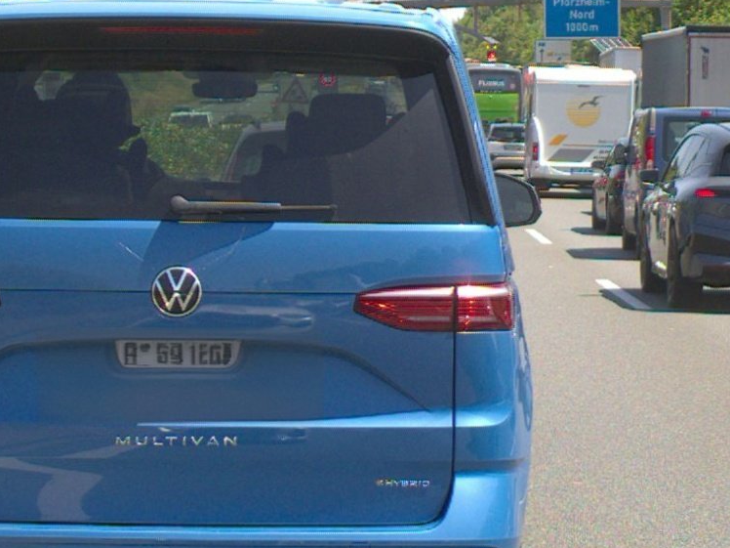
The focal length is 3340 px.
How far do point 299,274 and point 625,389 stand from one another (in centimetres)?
1195

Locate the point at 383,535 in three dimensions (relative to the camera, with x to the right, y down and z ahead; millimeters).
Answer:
(46, 665, 8587)

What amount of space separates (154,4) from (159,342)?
1.20 meters

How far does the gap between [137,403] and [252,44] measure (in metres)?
0.96

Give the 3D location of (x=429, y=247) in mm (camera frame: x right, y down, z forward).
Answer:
(167, -67, 8604)

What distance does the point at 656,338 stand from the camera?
83.5 ft

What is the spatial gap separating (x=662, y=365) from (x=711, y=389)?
1744 mm

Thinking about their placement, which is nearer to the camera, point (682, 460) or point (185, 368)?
point (185, 368)

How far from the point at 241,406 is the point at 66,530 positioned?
1.79ft

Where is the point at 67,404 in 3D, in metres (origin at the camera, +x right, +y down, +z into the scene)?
(-0.77, 0.33, 8.61)

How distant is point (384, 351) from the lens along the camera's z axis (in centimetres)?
857

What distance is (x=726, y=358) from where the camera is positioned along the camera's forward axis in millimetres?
23247

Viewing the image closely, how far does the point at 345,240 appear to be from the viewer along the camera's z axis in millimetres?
8551

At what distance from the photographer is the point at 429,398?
8602 mm

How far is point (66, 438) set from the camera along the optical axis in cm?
857

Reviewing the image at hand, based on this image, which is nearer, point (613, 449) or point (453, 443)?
point (453, 443)

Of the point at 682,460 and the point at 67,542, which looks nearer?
the point at 67,542

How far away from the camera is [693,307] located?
29.9m

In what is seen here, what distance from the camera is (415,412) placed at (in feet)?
28.3

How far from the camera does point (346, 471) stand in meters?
8.60

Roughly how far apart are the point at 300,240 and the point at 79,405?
0.71 meters
